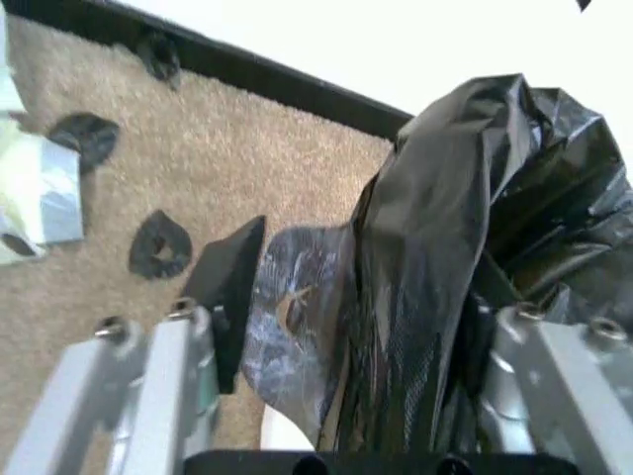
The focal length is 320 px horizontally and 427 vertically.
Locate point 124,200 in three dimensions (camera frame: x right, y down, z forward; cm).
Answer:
(-21.9, -3.5, 36.4)

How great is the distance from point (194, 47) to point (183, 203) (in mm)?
167

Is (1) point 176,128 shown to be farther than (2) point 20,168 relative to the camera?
Yes

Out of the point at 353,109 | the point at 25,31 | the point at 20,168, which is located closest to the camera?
the point at 20,168

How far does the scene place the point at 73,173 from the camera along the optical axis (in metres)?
0.310

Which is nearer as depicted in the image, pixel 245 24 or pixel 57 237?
pixel 57 237

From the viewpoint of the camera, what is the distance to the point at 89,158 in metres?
0.358

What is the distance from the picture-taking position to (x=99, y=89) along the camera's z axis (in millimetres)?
392

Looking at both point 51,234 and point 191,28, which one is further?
point 191,28

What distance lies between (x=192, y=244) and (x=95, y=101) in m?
0.179

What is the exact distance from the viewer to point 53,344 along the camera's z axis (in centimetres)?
29.1

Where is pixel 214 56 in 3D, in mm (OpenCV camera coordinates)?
(-141, -193, 444)

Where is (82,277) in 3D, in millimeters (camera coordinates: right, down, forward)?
(-235, 28, 320)

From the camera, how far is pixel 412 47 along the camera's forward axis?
461mm

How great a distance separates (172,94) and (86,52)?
105 millimetres

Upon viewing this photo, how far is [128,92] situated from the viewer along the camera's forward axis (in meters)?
0.407

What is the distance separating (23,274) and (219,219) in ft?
0.633

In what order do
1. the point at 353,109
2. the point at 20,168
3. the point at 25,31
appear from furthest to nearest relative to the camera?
the point at 353,109
the point at 25,31
the point at 20,168

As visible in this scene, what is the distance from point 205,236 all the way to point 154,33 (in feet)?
0.698

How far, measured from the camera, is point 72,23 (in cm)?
39.2

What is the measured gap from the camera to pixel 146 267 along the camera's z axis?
1.149 feet

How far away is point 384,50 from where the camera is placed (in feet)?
1.513

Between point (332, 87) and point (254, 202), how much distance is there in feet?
0.623
